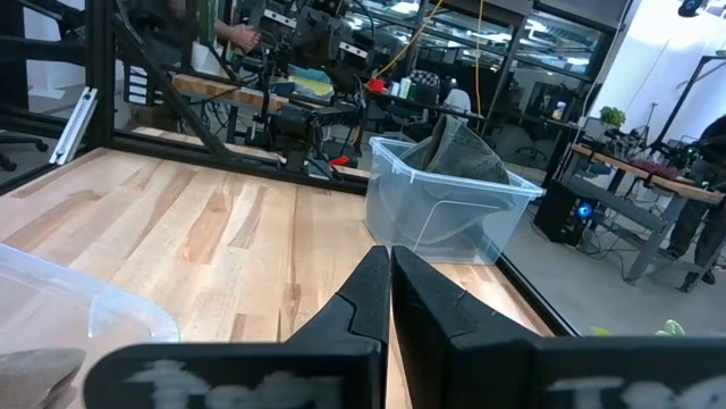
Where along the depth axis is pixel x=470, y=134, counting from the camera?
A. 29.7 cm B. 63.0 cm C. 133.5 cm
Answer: B
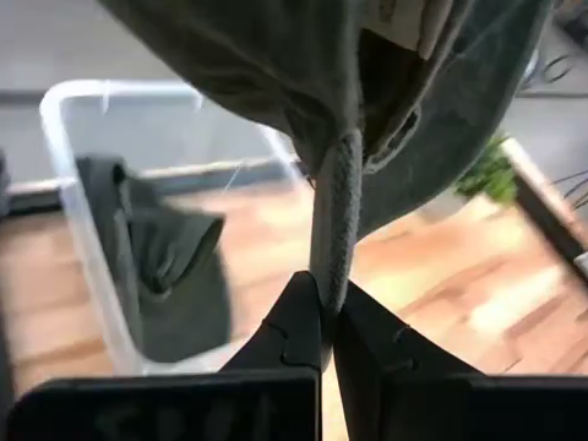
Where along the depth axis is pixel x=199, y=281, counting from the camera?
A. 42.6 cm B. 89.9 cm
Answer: A
